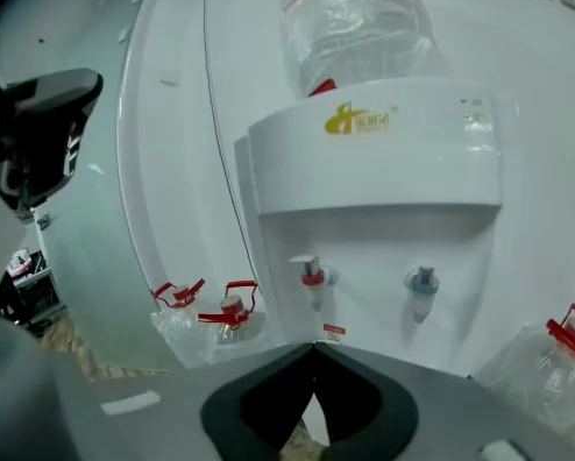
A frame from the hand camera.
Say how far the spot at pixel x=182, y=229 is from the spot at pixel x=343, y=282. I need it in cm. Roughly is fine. approx 77cm
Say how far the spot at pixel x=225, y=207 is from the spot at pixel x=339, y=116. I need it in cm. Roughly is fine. approx 62cm
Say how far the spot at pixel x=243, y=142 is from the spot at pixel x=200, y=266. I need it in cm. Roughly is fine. approx 73cm
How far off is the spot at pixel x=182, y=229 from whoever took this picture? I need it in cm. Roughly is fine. The spot at pixel x=182, y=229 sits about 74cm away.
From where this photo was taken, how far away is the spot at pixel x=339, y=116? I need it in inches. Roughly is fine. It's roughly 5in from the lens.
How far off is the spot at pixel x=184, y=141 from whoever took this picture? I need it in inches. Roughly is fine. Around 30in.
